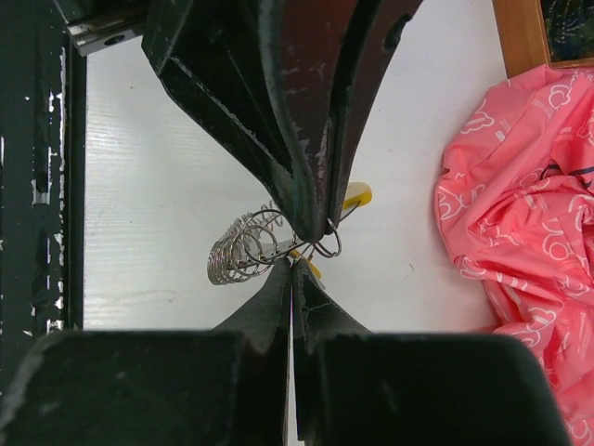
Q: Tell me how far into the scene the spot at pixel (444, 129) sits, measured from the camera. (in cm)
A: 39.8cm
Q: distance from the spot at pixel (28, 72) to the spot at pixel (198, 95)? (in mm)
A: 237mm
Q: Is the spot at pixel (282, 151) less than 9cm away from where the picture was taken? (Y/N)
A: N
